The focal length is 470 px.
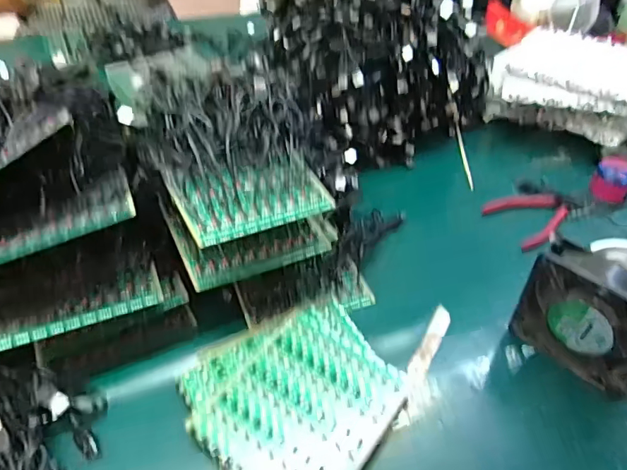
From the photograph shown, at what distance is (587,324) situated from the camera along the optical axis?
0.422 metres

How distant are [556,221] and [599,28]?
0.581m

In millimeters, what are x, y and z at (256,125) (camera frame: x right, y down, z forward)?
(-59, -115, 504)

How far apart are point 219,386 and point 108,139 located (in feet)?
0.845

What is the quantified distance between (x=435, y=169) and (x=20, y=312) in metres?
0.558

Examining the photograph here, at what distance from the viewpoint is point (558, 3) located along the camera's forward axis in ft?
2.744

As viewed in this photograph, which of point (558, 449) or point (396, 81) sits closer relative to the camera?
point (558, 449)

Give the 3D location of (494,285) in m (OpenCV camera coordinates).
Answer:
(0.217, 0.060, 0.554)

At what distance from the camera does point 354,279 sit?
554mm

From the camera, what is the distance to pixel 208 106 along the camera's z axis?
1.656ft

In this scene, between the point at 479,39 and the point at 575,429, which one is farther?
the point at 479,39

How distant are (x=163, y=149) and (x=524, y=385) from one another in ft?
1.404

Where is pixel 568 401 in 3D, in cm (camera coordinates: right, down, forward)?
(24.5, 16.0, 44.1)

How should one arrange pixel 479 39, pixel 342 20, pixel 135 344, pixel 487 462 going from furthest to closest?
pixel 479 39 > pixel 342 20 > pixel 135 344 > pixel 487 462

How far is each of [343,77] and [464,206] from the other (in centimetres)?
24.7

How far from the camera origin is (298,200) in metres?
0.478

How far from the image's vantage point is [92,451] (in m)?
0.420

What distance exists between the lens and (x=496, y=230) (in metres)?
0.612

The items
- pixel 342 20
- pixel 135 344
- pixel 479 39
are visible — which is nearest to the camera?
pixel 135 344

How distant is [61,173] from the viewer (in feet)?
1.522

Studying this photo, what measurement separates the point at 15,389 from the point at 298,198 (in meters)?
0.308

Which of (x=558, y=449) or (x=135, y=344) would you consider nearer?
(x=558, y=449)

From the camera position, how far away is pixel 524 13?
38.77 inches
